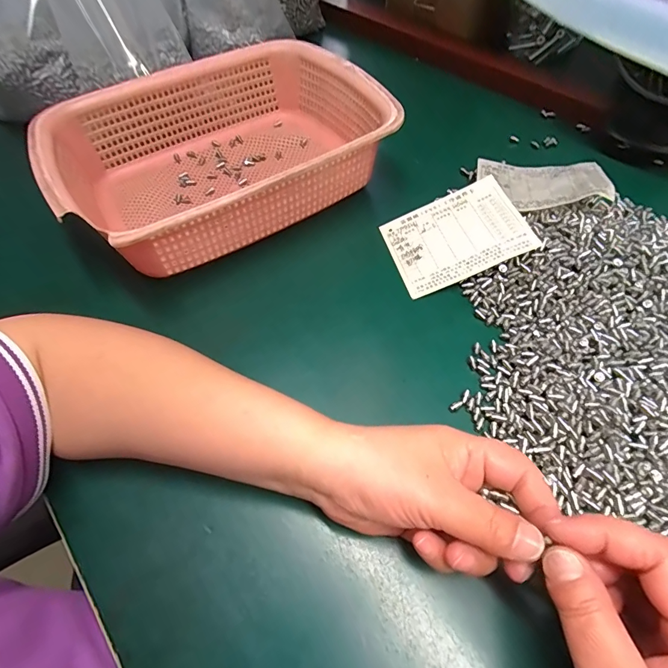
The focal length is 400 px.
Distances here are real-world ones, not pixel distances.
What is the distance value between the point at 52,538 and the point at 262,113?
1.600 ft

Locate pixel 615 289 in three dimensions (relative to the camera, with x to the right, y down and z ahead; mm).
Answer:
(214, -34, 308)

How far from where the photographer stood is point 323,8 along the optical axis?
1.943 feet

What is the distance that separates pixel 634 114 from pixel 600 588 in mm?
437

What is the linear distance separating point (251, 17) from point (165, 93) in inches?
6.16

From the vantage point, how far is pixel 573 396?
0.269m

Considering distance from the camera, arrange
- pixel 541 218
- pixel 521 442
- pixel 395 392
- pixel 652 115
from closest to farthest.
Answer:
pixel 521 442 < pixel 395 392 < pixel 541 218 < pixel 652 115

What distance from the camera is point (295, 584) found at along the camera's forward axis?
22.9 centimetres

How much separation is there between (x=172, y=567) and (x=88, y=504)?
6.8 centimetres

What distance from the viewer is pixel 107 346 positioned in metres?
0.249

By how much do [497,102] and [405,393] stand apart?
21.36 inches

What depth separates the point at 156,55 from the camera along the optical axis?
1.434 feet

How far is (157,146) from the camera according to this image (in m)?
0.449

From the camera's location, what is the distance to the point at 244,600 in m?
0.225

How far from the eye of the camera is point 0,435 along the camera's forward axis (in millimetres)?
205

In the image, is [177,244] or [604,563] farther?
[177,244]

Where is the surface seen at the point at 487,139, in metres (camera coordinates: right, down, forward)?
(0.240, -0.304, 0.632)

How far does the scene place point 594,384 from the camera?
0.277 m

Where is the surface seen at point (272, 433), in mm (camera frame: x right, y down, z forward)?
(-33, 54, 218)

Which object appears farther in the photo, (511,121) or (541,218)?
(511,121)

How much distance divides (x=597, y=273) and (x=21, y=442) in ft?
1.300

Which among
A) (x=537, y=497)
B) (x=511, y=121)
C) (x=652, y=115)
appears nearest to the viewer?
(x=537, y=497)

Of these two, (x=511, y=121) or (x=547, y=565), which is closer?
(x=547, y=565)
